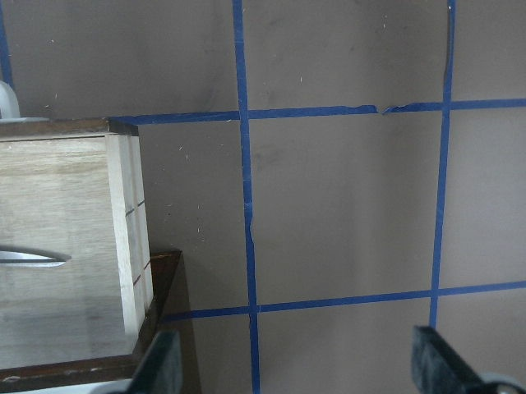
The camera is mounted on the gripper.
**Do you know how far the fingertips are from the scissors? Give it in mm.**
About 270 mm straight-line.

